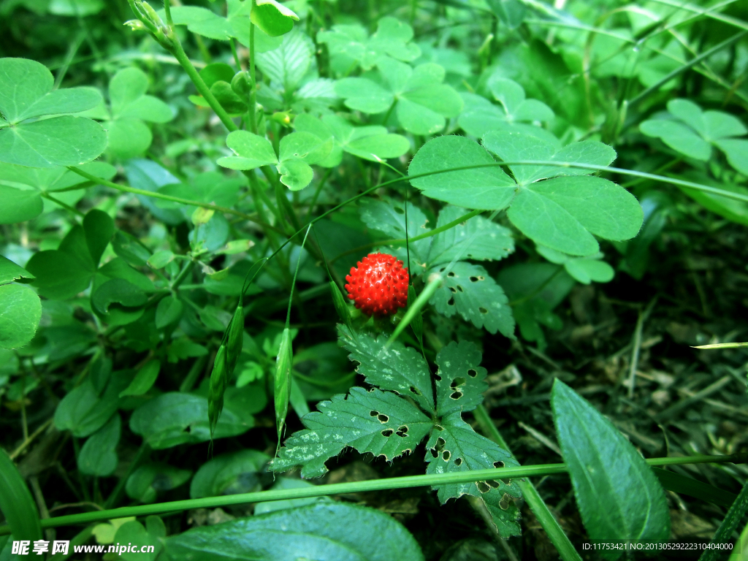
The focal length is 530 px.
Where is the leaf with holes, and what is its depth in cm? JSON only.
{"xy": [354, 429], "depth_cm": 9.3}
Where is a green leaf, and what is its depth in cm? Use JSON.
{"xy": [608, 475], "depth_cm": 8.1}
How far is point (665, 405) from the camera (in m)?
0.130
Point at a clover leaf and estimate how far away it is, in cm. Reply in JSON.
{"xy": [532, 188], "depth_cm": 9.7}
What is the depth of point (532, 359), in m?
0.136
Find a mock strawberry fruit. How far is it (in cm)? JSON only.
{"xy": [378, 285], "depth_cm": 9.9}
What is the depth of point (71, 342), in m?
0.117
